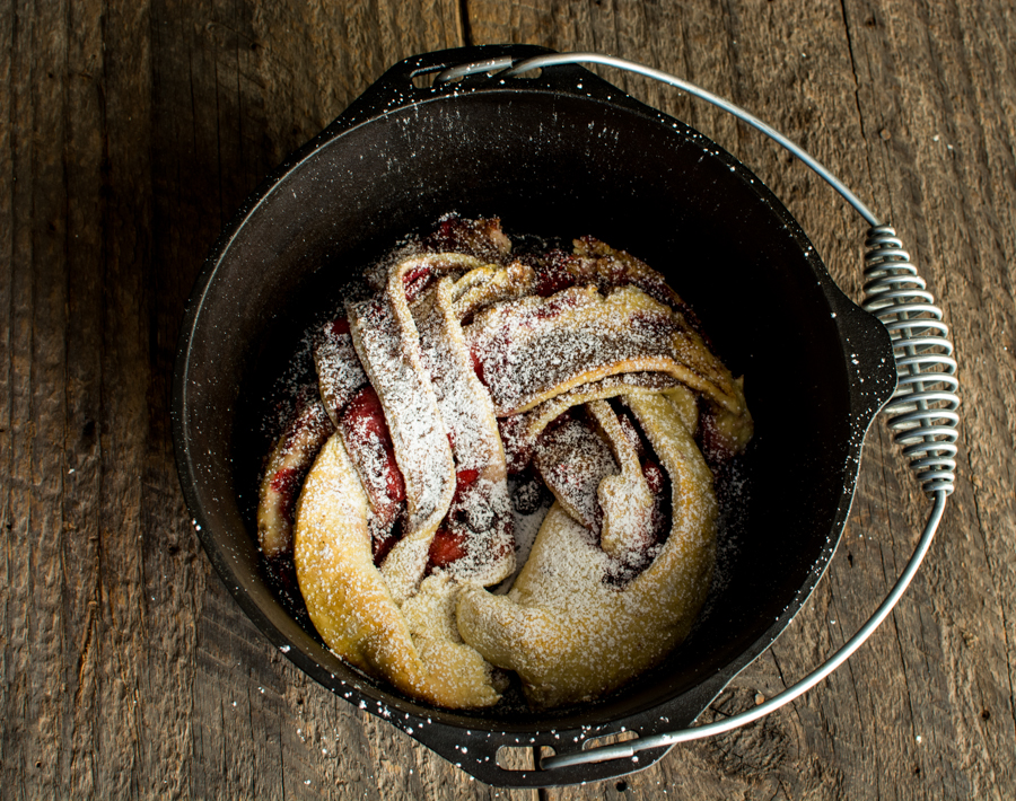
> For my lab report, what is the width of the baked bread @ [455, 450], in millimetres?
Approximately 210 mm
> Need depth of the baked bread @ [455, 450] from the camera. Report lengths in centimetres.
Approximately 40.8 cm
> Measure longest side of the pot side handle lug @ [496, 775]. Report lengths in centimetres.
Approximately 9.2 cm
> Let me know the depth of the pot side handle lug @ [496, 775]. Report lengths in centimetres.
Approximately 34.4 cm
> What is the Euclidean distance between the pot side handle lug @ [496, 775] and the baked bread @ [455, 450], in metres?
Approximately 0.133 m
